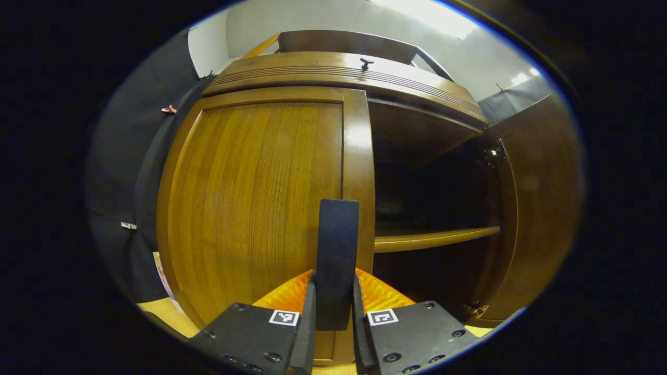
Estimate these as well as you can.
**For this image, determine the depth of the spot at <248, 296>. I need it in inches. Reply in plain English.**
The spot at <248, 296> sits 4.8 inches from the camera.

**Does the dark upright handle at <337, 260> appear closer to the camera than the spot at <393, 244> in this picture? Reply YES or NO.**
YES.

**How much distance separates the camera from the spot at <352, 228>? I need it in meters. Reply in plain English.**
Looking through the camera, the spot at <352, 228> is about 0.114 meters away.

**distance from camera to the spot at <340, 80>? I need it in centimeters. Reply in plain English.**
The z-distance from the camera to the spot at <340, 80> is 18.9 centimeters.

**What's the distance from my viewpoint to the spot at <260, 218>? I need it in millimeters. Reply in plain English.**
The distance from the camera to the spot at <260, 218> is 145 millimeters.

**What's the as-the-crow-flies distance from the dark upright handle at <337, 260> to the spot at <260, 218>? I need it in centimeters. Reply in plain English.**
The dark upright handle at <337, 260> and the spot at <260, 218> sit about 8.4 centimeters from each other.

